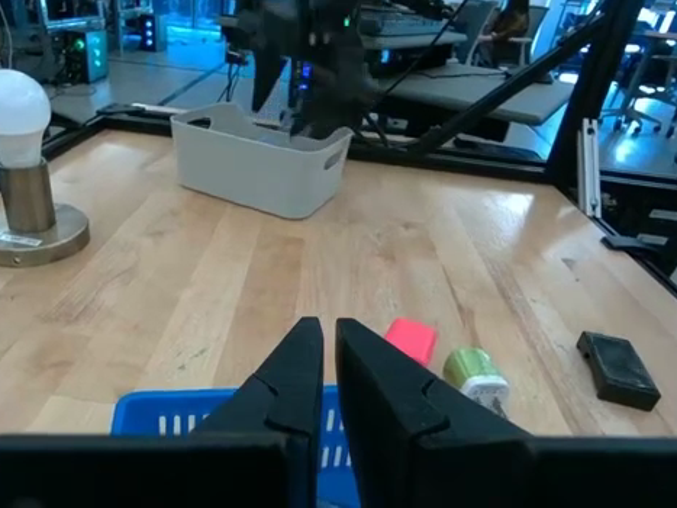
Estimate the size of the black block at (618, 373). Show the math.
Real size ≈ 6.0 cm
Edge pixels: (598, 333), (634, 406)
Size in the image = √((634 - 598)² + (406 - 333)²) = 81 px
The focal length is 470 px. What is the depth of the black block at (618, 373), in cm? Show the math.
Distance = focal length × real size / size in the image = 470 × 6.0 / 81 = 34.8 cm
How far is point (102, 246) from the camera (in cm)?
45.1
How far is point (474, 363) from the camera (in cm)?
30.8
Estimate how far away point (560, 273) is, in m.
0.49
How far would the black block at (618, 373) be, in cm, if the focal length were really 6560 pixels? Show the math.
Distance = focal length × real size / size in the image = 6560 × 6.0 / 81 = 485.9 cm
